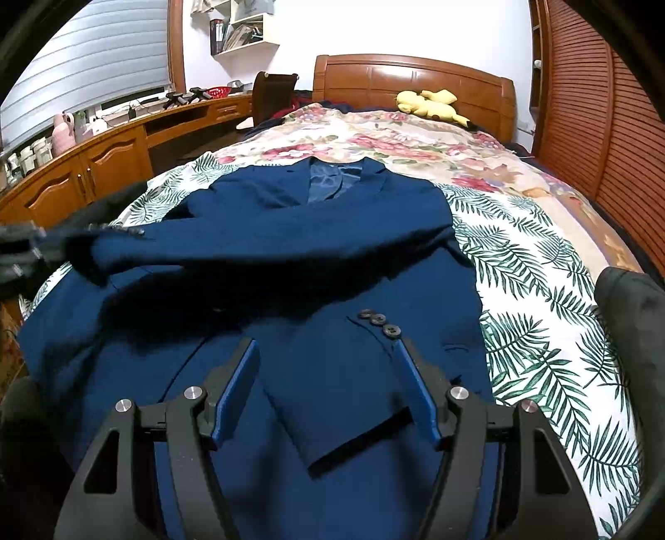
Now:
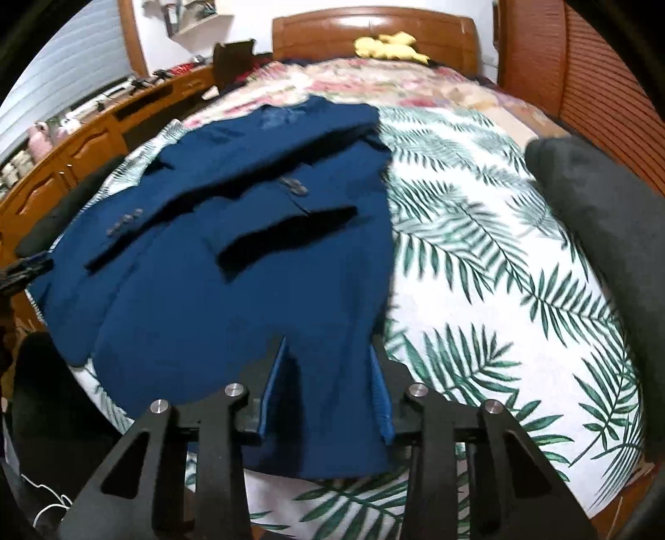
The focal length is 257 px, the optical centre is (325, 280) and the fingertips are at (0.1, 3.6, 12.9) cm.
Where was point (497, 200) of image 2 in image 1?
[570, 341]
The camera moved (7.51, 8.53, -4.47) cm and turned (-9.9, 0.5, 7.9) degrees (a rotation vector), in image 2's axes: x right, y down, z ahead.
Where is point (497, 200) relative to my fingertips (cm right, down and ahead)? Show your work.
Match in image 1: (570, 341)
Lens distortion: too large to triangulate
Estimated depth ≈ 22.6 cm
Right of the camera ≈ 18.9 cm
Down from the camera ≈ -8.8 cm
From the fingertips = (right, down, depth) − fingertips = (18.9, -8.8, 22.6) − (0.1, 3.6, 12.9) = (18.8, -12.4, 9.7) cm
Would the fingertips close on that exact spot? no
